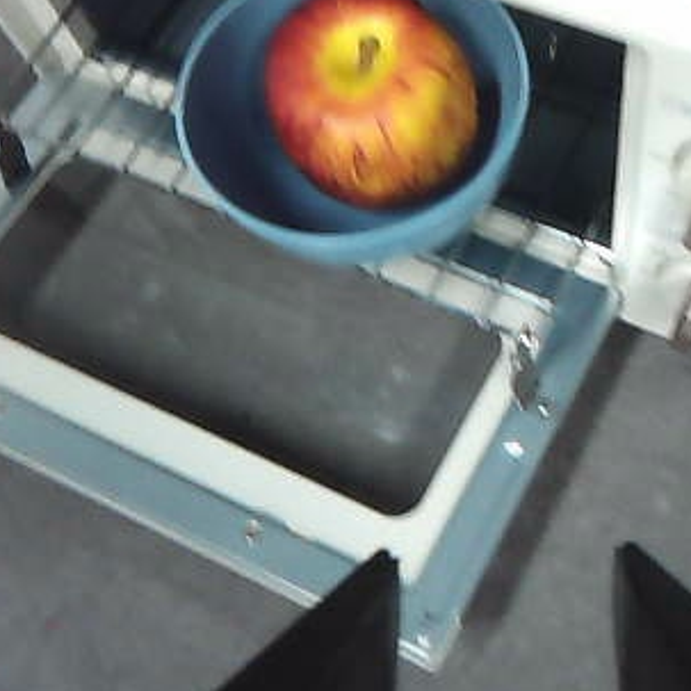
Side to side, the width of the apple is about 7 centimeters.
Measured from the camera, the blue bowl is 36 centimeters away.
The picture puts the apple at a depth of 33 centimeters.
